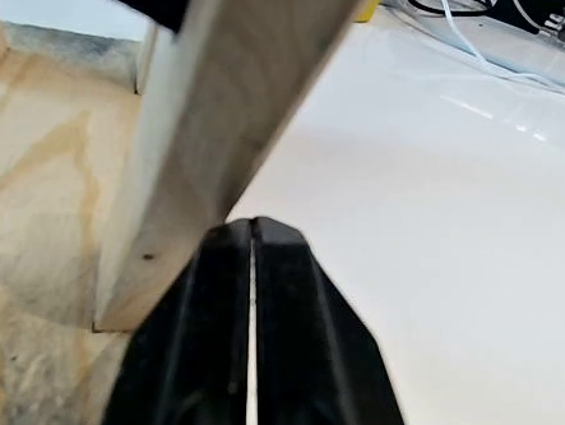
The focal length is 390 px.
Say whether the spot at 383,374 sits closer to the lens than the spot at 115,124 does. Yes.
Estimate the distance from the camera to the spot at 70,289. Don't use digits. Thirteen centimetres.
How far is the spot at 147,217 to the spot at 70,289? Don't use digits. Seven centimetres.
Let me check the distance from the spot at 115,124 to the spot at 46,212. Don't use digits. Seven centimetres.
